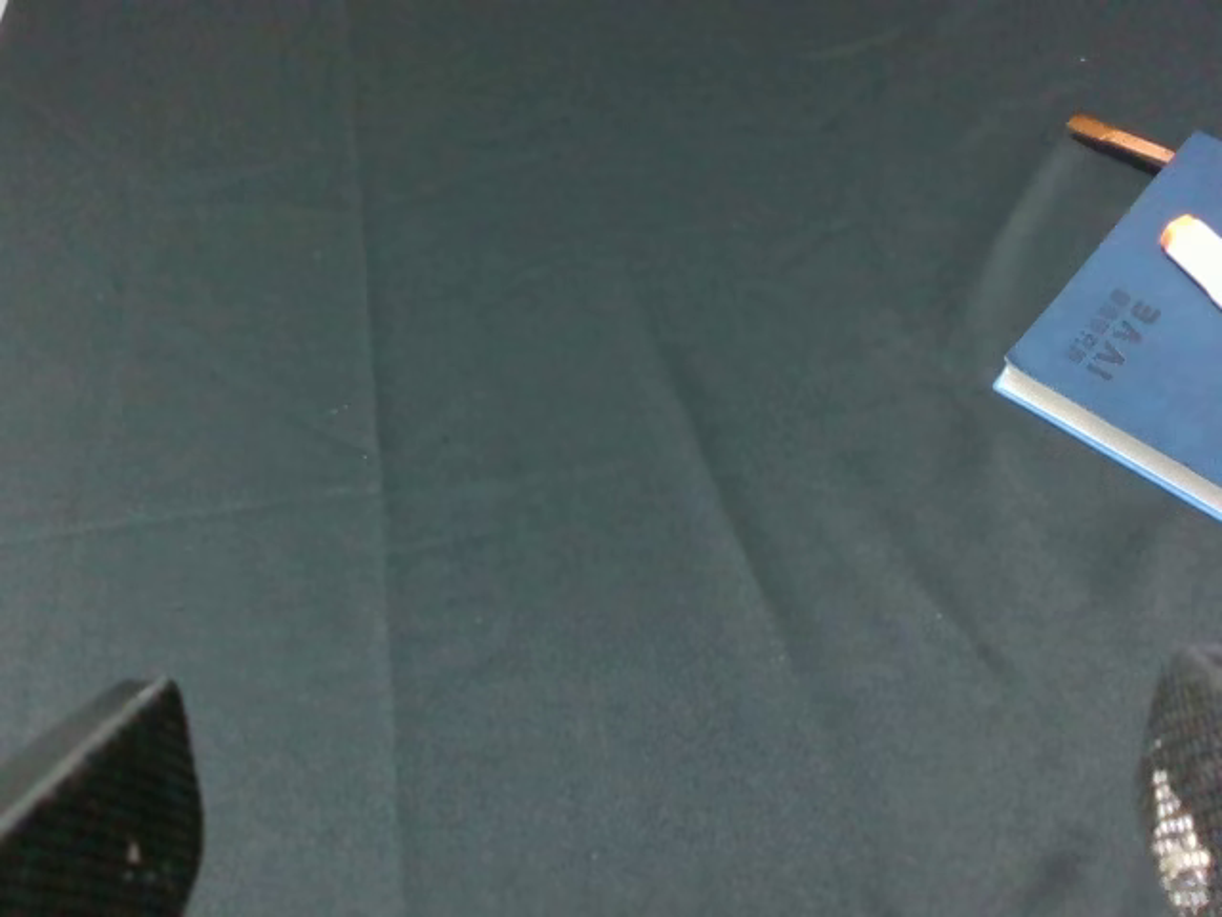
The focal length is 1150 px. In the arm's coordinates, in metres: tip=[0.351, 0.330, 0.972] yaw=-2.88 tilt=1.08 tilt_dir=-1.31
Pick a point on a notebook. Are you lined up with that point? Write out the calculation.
Notebook: at (1146, 365)
Spot straight below the gripper: below the image
Error right in the image ≈ 0.189 m
Error up in the image ≈ 0.237 m
Image right, in the arm's axes = (cos(yaw), sin(yaw)) = (cos(-2.88), sin(-2.88)) = (-0.966, -0.259)
Image up, in the arm's axes = (-sin(yaw), cos(yaw)) = (0.259, -0.966)
Move = error right · image right + error up · image up = 0.189 · (-0.966, -0.259) + 0.237 · (0.259, -0.966) = (-0.121, -0.278) m
New position = tip + move = (0.351, 0.330) + (-0.121, -0.278) = (0.230, 0.052) m
Length of the move = √((-0.121)² + (-0.278)²) = 0.303 m
Lined up (within 0.02 m)? 0.303 ≥ 0.02, so no
